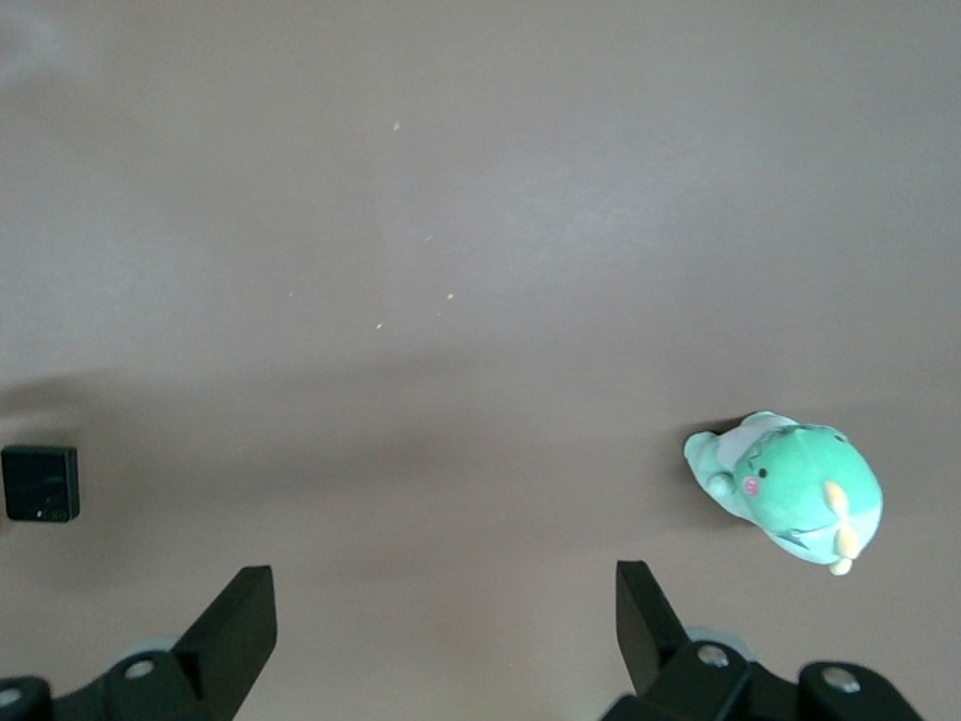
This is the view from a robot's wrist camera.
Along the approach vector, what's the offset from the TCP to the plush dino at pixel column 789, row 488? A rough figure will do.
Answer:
28 cm
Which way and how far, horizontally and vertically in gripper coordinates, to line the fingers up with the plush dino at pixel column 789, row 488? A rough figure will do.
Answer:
right by 25 cm, then down by 7 cm
